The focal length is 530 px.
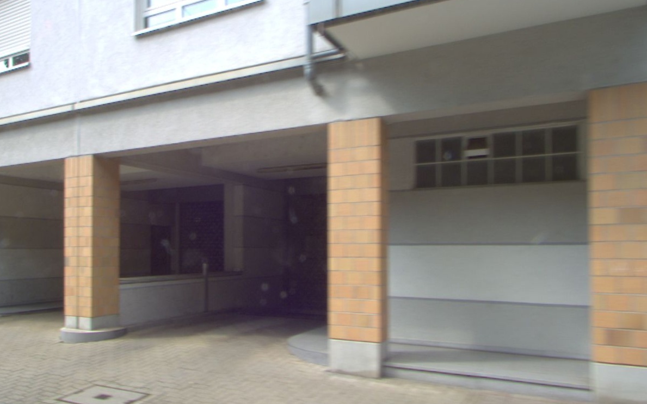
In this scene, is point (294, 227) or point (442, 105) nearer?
point (442, 105)

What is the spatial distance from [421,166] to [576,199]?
5.90 feet

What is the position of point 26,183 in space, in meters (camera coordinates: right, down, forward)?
(-6.88, -0.43, 11.64)

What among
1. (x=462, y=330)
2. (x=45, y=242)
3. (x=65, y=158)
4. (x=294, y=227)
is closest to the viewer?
(x=462, y=330)

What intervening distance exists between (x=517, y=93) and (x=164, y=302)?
6.60 meters

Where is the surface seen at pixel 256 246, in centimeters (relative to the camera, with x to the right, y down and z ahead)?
(-160, 100, 1250)

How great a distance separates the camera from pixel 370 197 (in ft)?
20.1

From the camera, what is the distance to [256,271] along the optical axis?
40.9ft

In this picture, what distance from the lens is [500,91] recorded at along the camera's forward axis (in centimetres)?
569

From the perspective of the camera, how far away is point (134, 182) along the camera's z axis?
491 inches

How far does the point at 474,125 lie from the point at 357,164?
5.84 ft

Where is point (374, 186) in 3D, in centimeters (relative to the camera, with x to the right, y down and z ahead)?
(54, -16, 610)

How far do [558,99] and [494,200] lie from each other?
1.60 m

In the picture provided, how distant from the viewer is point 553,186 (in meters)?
6.68

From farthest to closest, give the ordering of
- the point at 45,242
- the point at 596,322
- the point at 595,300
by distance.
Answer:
1. the point at 45,242
2. the point at 595,300
3. the point at 596,322

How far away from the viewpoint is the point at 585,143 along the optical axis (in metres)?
6.61

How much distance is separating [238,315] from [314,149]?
366cm

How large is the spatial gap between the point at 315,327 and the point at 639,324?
5307 mm

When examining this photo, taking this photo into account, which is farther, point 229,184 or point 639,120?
point 229,184

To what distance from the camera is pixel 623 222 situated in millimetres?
5198

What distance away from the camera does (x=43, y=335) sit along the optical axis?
25.9 ft

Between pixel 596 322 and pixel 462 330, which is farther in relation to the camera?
pixel 462 330

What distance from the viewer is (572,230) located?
657cm
